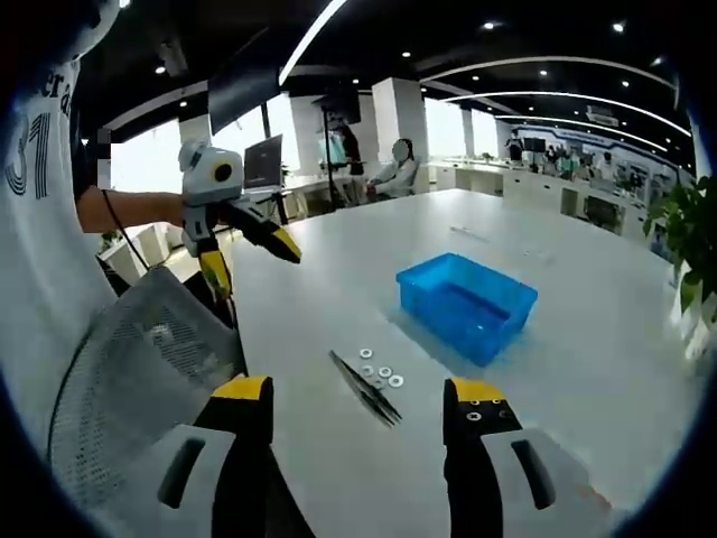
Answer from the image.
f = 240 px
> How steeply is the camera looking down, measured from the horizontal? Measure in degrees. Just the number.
27
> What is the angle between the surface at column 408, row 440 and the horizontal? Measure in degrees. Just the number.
0
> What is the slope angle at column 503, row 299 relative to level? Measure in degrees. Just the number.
81
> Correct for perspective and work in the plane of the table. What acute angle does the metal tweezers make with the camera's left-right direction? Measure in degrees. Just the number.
56
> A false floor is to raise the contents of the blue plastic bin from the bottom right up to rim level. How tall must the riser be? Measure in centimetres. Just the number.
5.1
